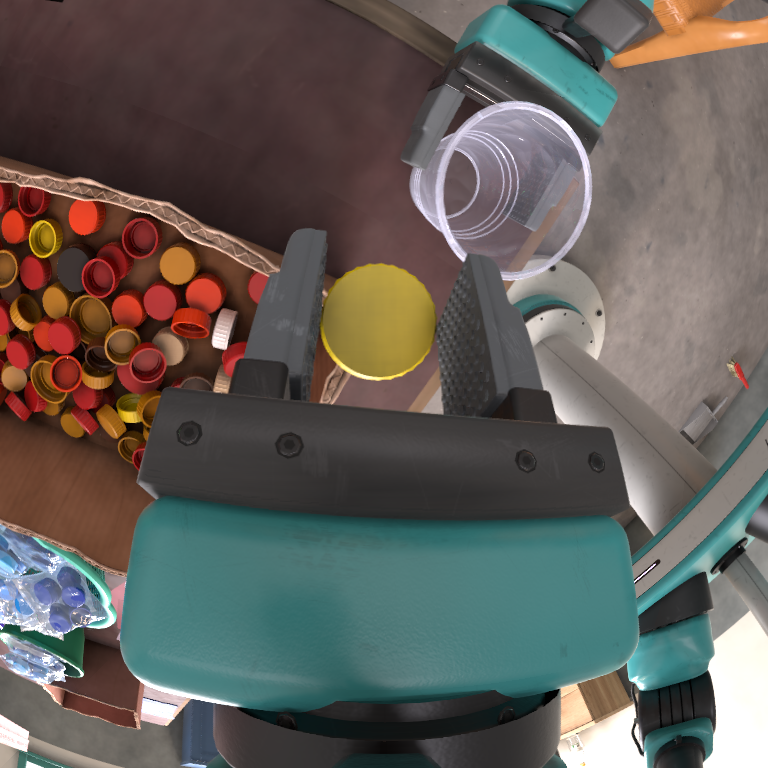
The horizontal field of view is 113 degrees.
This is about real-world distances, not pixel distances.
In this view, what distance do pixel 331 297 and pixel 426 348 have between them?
0.127 feet

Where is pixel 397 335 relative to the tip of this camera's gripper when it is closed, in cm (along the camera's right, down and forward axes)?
(0.4, 1.6, 1.2)

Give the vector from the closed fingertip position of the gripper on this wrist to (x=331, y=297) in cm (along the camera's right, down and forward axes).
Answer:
(-2.0, 0.2, 0.8)

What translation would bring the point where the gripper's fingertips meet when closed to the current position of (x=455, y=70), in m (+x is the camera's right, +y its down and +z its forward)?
(0.037, -0.134, 0.031)

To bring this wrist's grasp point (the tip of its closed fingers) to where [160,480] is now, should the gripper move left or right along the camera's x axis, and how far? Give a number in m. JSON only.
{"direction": "left", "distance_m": 0.038}

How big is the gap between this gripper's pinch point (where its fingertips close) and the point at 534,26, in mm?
181

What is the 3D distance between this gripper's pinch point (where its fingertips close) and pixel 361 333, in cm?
2.1

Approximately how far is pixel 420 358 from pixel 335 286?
4.0 cm

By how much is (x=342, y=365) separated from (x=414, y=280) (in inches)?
1.60

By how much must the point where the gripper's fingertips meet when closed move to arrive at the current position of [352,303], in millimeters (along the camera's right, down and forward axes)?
(-13, 5, 9)

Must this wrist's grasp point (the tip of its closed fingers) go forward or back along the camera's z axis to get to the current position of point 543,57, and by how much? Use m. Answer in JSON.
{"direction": "forward", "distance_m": 0.022}

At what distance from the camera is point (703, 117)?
0.792 meters

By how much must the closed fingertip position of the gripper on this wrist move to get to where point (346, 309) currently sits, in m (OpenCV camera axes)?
(-0.015, 0.007, 0.009)

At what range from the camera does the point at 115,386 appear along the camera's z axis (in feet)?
0.967

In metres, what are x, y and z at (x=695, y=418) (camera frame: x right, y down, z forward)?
(1.523, 0.169, 1.477)

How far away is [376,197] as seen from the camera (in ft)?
0.864

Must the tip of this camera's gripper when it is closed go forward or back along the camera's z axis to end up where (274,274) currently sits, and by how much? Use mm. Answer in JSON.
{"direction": "back", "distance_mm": 33}

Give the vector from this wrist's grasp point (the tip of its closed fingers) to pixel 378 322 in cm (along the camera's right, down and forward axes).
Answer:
(-0.3, 1.1, 1.1)

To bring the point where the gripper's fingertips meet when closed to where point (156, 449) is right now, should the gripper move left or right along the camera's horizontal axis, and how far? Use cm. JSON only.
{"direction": "left", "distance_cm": 4.0}

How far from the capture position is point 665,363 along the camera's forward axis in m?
1.293
